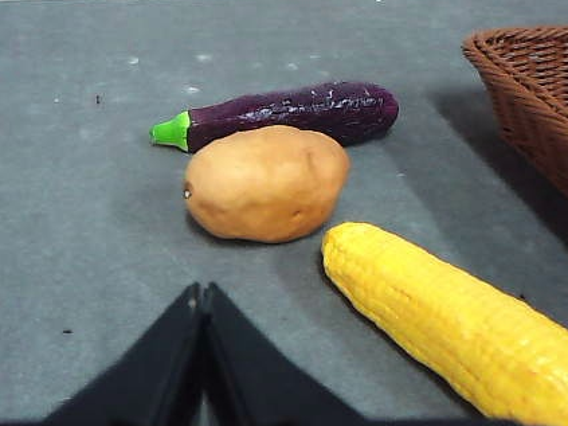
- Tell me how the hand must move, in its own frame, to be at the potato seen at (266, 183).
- 1.3 in to the right, then 1.4 in down, then 6.6 in forward
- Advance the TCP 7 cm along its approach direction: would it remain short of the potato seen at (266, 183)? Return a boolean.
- True
